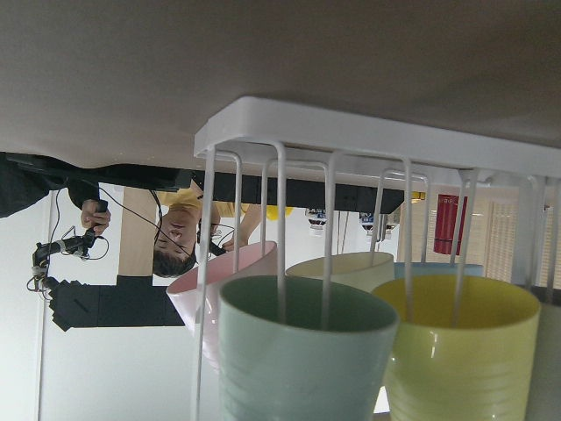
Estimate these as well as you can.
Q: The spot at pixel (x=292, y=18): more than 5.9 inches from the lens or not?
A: no
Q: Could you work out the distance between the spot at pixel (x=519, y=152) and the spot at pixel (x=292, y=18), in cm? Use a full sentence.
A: The vector from the spot at pixel (x=519, y=152) to the spot at pixel (x=292, y=18) has a length of 15.4 centimetres.
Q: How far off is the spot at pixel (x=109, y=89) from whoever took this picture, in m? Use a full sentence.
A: The camera is separated from the spot at pixel (x=109, y=89) by 0.156 metres.
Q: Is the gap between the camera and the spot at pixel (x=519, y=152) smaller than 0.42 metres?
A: yes
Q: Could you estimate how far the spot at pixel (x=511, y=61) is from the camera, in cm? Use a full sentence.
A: From where the picture was taken, the spot at pixel (x=511, y=61) is about 9.6 centimetres away.
